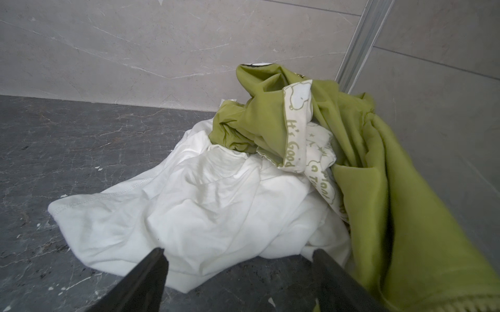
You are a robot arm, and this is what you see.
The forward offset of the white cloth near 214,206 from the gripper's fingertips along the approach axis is 9 centimeters.
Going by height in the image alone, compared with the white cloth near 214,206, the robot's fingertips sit lower.
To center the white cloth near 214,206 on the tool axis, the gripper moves 3 centimeters left and 5 centimeters down.
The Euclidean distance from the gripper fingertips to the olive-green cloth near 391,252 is 12 centimeters.
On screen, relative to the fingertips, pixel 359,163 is higher.
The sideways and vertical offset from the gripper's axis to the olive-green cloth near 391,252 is 11 centimeters right and 3 centimeters down.
